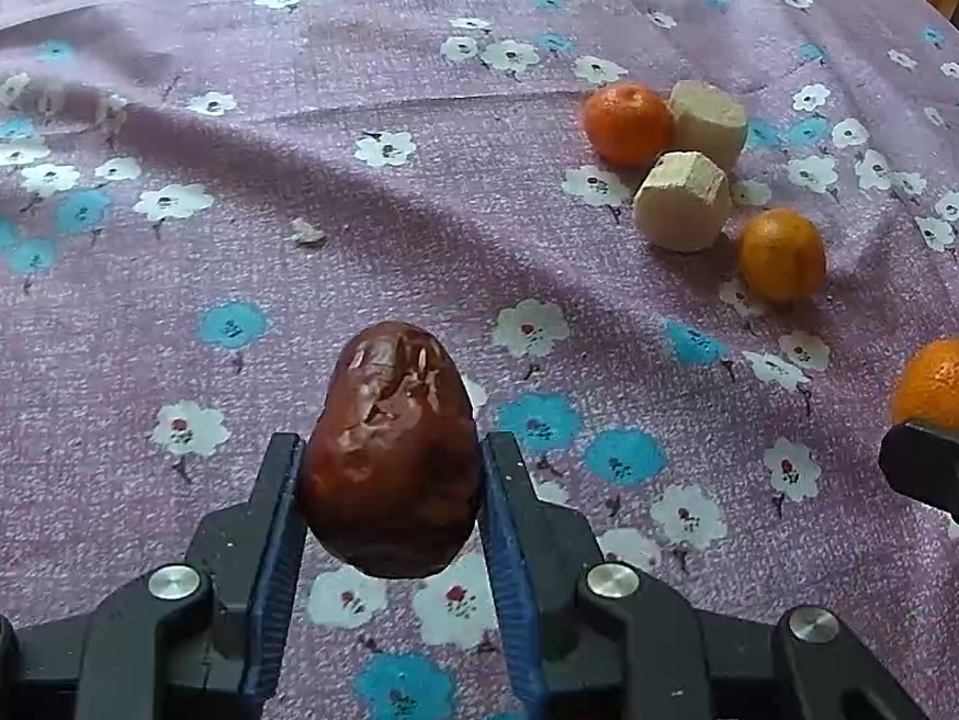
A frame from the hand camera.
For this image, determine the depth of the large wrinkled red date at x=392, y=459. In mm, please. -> about 101 mm
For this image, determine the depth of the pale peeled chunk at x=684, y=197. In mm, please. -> about 208 mm
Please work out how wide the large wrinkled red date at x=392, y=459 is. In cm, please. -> about 2.9 cm
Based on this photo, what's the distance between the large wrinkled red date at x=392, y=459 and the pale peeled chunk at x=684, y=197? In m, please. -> about 0.154 m
